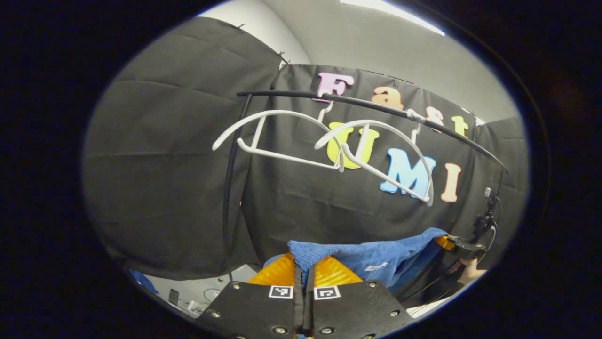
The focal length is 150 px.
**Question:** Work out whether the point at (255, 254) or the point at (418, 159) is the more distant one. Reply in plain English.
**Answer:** Between the point at (255, 254) and the point at (418, 159), the greater distance from the camera belongs to the point at (255, 254).

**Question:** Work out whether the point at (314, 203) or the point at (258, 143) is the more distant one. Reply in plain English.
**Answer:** Between the point at (314, 203) and the point at (258, 143), the greater distance from the camera belongs to the point at (258, 143).

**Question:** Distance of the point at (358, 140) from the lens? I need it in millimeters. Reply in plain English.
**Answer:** The estimated depth of the point at (358, 140) from the camera is 934 mm.

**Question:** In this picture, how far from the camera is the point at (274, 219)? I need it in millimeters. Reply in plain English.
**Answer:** The depth of the point at (274, 219) is 948 mm.

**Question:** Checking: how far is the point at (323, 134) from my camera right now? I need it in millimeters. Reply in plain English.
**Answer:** From where the picture was taken, the point at (323, 134) is about 985 mm away.

